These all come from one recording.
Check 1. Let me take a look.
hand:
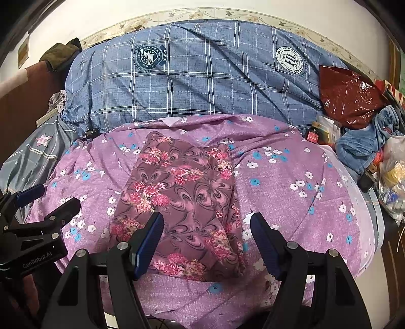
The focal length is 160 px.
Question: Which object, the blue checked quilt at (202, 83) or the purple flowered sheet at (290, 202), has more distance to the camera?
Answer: the blue checked quilt

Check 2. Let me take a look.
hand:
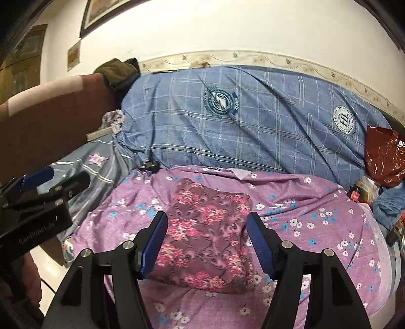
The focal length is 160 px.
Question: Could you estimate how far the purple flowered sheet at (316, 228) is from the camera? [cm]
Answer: 32.6 cm

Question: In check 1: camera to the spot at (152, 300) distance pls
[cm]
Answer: 16.8 cm

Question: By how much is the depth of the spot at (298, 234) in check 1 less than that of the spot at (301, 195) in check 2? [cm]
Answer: 20.0 cm

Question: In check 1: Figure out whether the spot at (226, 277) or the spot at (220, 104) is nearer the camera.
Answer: the spot at (226, 277)

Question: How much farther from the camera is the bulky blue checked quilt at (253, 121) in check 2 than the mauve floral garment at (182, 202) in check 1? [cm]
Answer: 29.4 cm

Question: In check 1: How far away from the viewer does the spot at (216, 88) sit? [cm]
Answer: 47.0 cm

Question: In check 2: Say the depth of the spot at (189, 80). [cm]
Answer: 56.4 cm

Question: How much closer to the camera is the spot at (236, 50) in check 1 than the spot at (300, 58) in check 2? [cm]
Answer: 14.9 cm

